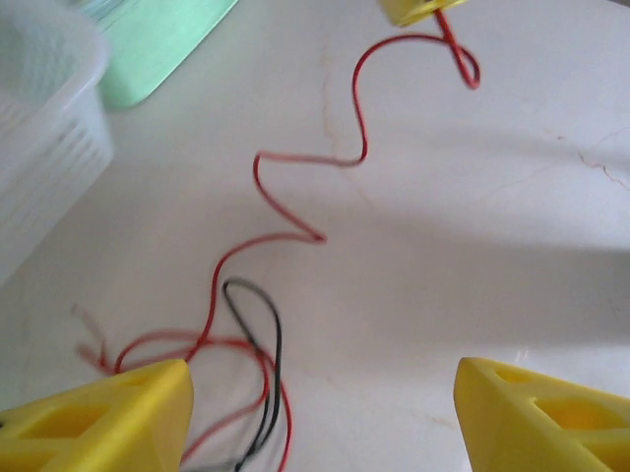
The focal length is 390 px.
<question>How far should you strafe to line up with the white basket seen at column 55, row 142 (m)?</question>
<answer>It's 0.146 metres to the left.</answer>
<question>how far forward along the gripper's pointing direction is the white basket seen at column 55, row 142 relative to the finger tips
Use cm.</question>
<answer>The white basket seen at column 55, row 142: 14.2 centimetres.</answer>
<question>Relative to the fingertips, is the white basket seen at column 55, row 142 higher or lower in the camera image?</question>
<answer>In the camera image, the white basket seen at column 55, row 142 appears higher than the fingertips.</answer>
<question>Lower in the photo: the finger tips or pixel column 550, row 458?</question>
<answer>In the photo, pixel column 550, row 458 appears lower than the finger tips.</answer>
